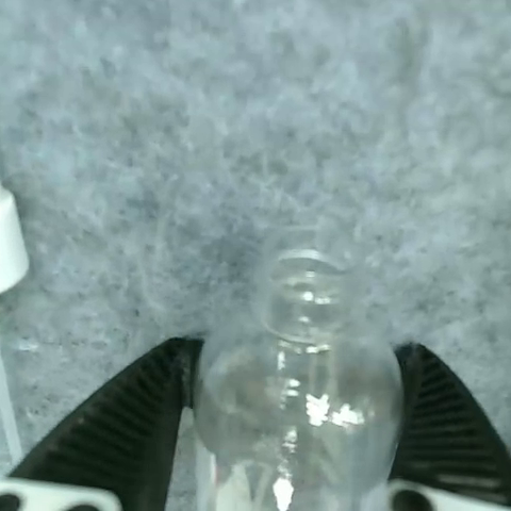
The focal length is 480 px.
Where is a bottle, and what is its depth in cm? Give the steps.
Position in the image: (300, 389)
Edges: (199, 369), (398, 369)
Apparent size = 398 - 199 = 199 px
Real size ≈ 4.5 cm
Depth = focal length * real size / apparent size = 480 * 4.5 / 199 = 10.9 cm
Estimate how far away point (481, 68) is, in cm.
8.6
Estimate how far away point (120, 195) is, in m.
0.102
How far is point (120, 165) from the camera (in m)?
0.099
